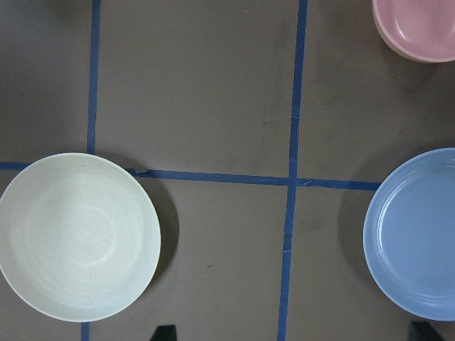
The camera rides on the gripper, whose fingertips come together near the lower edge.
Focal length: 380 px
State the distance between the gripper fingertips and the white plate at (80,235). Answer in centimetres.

Distance is 38.4 centimetres.

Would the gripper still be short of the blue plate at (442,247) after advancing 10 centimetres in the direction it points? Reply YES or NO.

YES.

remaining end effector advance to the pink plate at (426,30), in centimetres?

About 30.0 centimetres along the axis.

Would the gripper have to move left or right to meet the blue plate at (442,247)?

Confirmed: right.

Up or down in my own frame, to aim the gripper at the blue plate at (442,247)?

Go down.

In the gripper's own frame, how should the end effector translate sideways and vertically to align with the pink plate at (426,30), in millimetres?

You'd move 175 millimetres right and 216 millimetres up.

